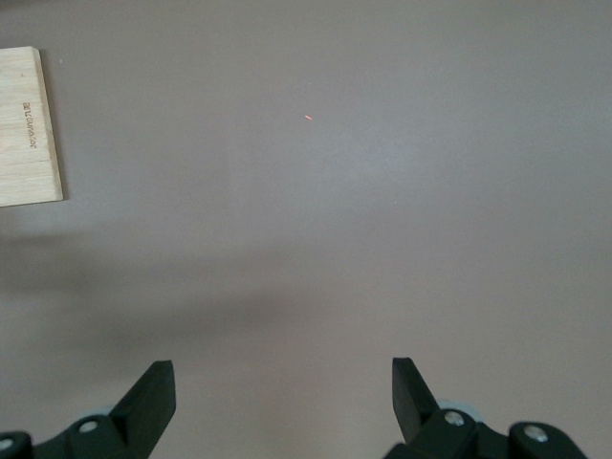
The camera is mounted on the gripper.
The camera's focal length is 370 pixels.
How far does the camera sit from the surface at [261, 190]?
23.6 inches
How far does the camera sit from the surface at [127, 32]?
22.7 inches
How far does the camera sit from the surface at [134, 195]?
23.7 inches
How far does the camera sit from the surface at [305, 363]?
24.7 inches
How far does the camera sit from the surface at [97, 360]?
24.7 inches
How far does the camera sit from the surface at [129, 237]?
23.9 inches
